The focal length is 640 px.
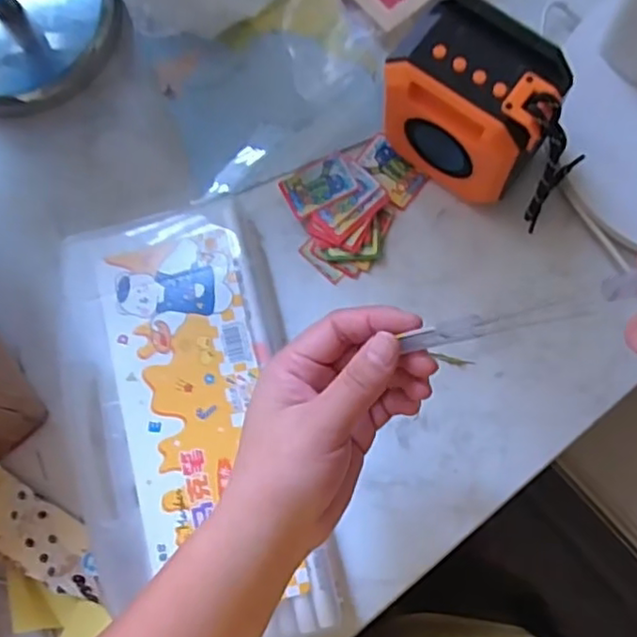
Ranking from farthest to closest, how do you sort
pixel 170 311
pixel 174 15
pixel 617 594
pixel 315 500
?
pixel 617 594 → pixel 174 15 → pixel 170 311 → pixel 315 500

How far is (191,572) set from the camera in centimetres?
28.4

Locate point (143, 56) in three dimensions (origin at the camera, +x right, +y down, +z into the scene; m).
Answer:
(-0.130, -0.194, 0.500)

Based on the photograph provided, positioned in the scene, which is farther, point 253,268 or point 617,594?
point 617,594

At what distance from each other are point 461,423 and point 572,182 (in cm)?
18.0

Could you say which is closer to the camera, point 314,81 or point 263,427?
point 263,427

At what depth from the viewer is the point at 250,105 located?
1.613 ft

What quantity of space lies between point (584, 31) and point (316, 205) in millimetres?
232

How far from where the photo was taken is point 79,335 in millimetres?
429

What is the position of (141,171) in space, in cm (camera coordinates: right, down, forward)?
(-12.9, -10.6, 48.5)

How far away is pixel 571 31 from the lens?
0.469m

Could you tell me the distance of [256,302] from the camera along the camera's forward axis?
42.7 centimetres

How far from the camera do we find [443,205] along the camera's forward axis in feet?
1.491

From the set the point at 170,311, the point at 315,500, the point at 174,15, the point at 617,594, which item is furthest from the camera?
the point at 617,594

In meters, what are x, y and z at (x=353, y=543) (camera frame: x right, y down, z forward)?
(0.023, 0.147, 0.408)

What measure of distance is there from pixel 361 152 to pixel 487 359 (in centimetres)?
17.2

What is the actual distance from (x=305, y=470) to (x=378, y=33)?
34.7 cm

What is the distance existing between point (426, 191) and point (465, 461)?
192 mm

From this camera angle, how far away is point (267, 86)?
0.493 metres

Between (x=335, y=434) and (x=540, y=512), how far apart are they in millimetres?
988

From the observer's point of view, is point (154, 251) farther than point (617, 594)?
No

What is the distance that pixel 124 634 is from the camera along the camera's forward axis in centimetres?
28.6

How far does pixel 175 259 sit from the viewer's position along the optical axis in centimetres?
43.5
